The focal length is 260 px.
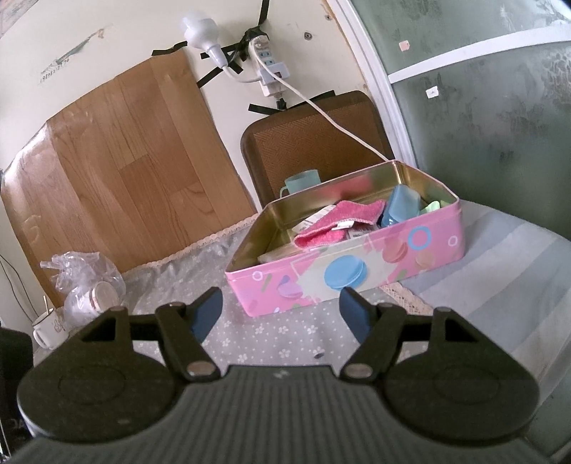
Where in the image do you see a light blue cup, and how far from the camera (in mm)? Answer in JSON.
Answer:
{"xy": [301, 181], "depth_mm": 583}

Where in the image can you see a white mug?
[47, 330]

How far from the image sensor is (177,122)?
548 mm

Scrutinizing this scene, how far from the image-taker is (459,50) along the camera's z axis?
29.1 cm

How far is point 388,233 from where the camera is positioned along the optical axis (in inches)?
10.04

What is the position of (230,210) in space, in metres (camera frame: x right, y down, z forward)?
(-0.124, -0.038, 0.637)

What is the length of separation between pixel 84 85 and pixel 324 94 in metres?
0.63

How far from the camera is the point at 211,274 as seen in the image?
0.52 metres

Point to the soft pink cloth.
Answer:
(335,222)

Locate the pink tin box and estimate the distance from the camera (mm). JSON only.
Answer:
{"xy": [357, 272], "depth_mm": 277}

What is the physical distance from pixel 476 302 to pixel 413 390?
8.66 inches

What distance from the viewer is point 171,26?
483 millimetres

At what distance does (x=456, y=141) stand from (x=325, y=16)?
0.47 meters

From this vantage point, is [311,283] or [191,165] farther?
[191,165]

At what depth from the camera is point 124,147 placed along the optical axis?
1.741 ft

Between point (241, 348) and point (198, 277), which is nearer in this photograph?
point (241, 348)

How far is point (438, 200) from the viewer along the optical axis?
34.2cm

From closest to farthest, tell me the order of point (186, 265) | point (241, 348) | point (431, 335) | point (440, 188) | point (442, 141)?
1. point (431, 335)
2. point (241, 348)
3. point (440, 188)
4. point (442, 141)
5. point (186, 265)

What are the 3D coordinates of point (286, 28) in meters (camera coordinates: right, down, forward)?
(0.014, -0.503, 0.536)

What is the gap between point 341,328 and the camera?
0.818 feet

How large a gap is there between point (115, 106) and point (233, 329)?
0.56 m
